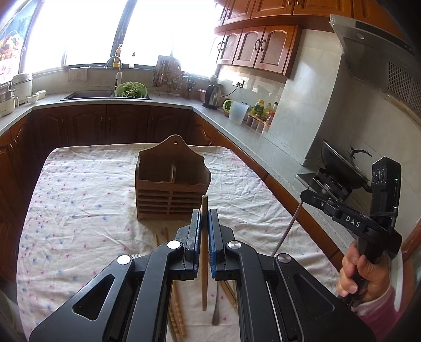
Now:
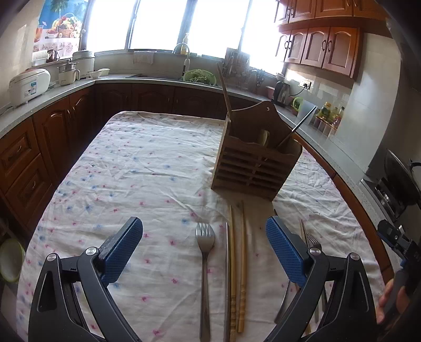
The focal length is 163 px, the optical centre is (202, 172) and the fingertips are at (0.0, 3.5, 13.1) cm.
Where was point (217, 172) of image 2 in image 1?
[138, 208]
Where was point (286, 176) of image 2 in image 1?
[201, 200]
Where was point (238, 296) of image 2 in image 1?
[174, 309]
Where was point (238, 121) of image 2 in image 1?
[149, 159]
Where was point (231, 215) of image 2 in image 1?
[157, 243]
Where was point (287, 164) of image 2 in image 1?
[198, 192]
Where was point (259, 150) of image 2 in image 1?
[168, 187]
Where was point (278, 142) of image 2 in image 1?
[190, 171]
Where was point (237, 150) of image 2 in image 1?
[149, 190]
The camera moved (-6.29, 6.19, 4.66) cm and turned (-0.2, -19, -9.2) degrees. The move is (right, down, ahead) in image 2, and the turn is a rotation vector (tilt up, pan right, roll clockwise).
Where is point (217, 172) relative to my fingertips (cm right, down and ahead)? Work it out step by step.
Match in image 1: (138, 208)
Lens distortion: too large to triangulate
Estimated depth ≈ 30.3 cm
Right of the camera = (x - centre x) * depth / focal length = (217 - 202) * 30.3 / 163 = 2.8 cm
Down from the camera = (y - centre y) * depth / focal length = (172 - 172) * 30.3 / 163 = 0.0 cm
Offset = (right, down, depth) - fingertips = (2.8, 0.0, 30.3) - (0.0, 3.5, 13.1) = (2.8, -3.5, 17.2) cm
Between the fingers? no
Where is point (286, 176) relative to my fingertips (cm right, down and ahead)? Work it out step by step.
Match in image 1: (201, 200)
Lens distortion: too large to triangulate
Estimated depth ≈ 28.8 cm
Right of the camera ≈ 16.4 cm
Down from the camera ≈ 0.7 cm
Offset = (right, down, depth) - fingertips = (16.4, 0.7, 28.8) - (0.0, 3.5, 13.1) = (16.4, -2.8, 15.7) cm
Between the fingers? no
